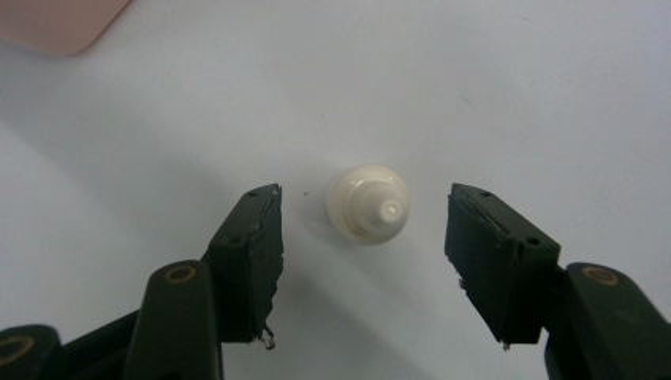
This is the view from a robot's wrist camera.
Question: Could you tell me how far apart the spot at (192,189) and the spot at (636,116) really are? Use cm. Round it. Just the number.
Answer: 24

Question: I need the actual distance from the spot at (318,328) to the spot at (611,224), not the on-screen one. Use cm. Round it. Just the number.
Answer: 17

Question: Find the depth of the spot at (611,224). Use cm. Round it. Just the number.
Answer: 19

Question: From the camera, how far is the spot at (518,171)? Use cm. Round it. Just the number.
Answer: 18

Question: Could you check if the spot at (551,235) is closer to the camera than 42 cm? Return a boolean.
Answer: true

